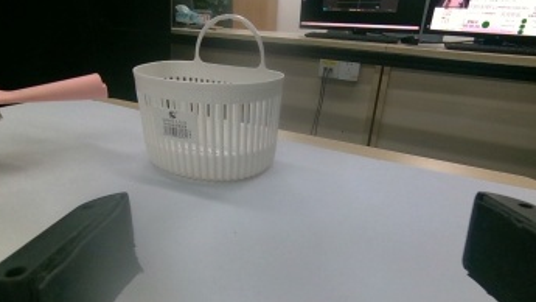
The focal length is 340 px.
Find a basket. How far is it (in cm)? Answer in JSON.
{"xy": [207, 117], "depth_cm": 31.1}
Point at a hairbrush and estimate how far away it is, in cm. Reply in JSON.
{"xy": [25, 91], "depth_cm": 34.5}
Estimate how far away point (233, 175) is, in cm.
34.4
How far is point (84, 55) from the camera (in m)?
1.22
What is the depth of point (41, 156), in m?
0.39
